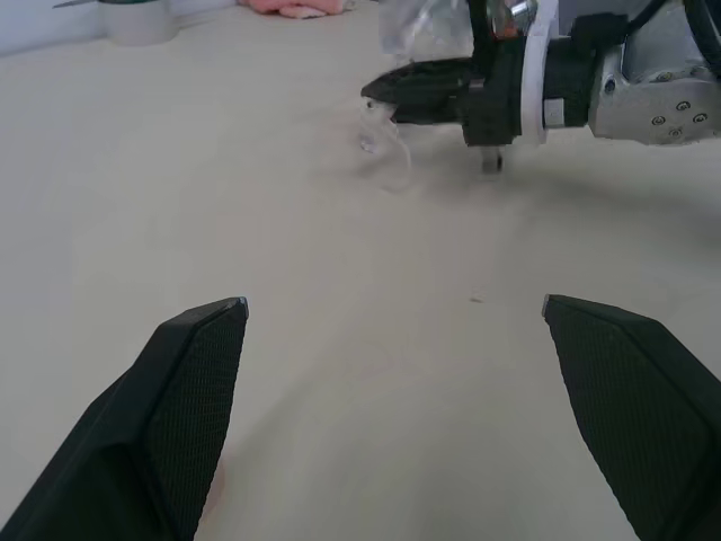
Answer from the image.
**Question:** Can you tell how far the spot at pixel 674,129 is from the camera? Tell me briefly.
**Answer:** Along the camera's viewing axis, the spot at pixel 674,129 is 0.223 m out.

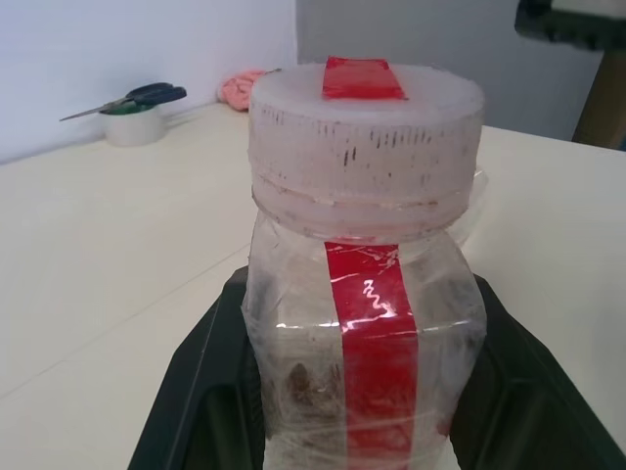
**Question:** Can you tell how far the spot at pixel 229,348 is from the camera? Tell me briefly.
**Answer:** Along the camera's viewing axis, the spot at pixel 229,348 is 0.063 m out.

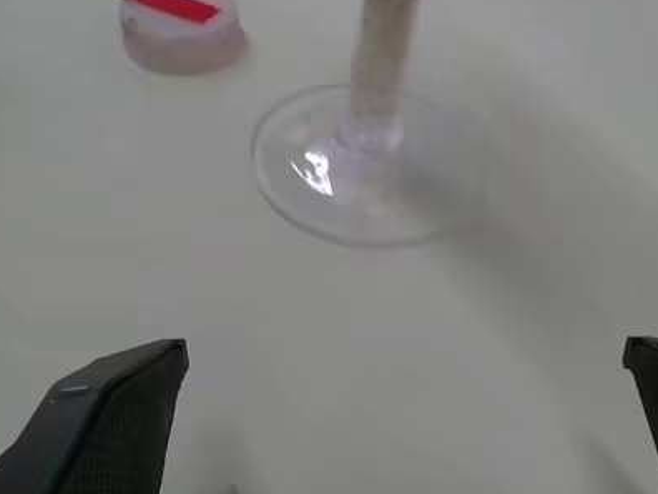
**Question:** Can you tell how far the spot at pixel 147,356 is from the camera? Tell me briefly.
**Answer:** Along the camera's viewing axis, the spot at pixel 147,356 is 0.090 m out.

